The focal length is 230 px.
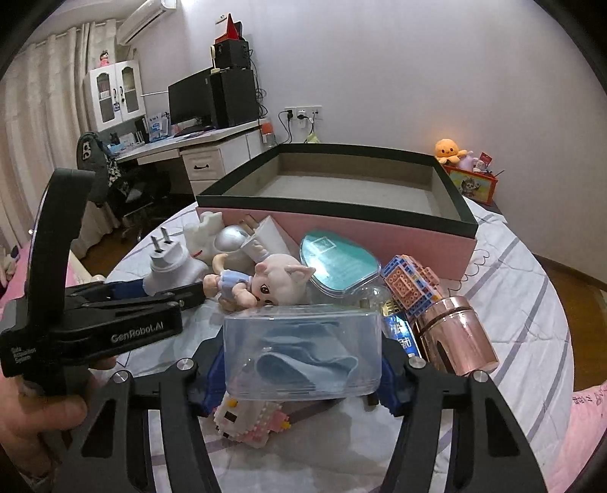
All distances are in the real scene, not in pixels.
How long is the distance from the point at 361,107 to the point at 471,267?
1.301 metres

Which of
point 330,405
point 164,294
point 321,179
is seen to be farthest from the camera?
point 321,179

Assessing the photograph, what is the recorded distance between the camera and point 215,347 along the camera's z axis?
0.086 m

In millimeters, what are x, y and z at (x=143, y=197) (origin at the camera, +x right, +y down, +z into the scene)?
(-1224, -492, 1496)

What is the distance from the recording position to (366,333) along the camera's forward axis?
0.080 metres

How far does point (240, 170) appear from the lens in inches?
11.90

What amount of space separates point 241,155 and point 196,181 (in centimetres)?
30.7

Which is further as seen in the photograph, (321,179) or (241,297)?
(321,179)

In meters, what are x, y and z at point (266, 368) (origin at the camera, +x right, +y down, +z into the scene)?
(-0.012, 0.039, 0.077)

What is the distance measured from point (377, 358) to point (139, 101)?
2.761 meters

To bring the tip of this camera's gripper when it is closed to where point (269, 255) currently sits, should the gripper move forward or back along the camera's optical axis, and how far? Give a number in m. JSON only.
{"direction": "forward", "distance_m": 0.053}

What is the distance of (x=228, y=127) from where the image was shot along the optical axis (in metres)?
1.133

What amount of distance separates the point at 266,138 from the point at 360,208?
138.9 cm

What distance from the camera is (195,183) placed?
1.246m

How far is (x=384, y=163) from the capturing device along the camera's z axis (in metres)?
0.353

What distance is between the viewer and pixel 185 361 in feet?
0.240

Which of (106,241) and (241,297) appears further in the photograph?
(106,241)

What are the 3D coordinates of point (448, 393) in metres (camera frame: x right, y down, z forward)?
(0.052, 0.046, 0.059)

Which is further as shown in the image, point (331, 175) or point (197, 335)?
point (331, 175)

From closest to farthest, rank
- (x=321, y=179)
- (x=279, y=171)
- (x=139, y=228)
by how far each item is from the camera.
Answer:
(x=321, y=179)
(x=279, y=171)
(x=139, y=228)

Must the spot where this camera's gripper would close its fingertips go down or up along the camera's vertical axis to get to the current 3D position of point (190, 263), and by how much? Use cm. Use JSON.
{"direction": "up", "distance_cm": 3.4}

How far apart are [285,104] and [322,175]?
1.235 m

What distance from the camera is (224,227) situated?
22.4 centimetres

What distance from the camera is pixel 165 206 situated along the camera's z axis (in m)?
1.776

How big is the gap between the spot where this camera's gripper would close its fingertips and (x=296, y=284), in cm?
3.5

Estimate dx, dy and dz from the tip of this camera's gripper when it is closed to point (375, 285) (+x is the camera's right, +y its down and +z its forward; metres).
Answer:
(0.051, -0.019, 0.026)

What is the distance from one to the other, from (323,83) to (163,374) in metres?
1.516
